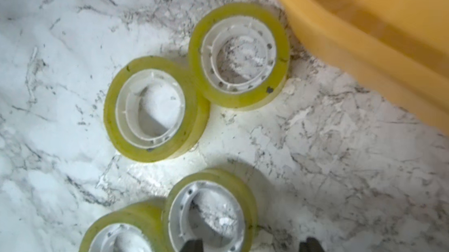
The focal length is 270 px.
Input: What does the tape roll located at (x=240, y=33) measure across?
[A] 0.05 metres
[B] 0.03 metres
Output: [A] 0.05 metres
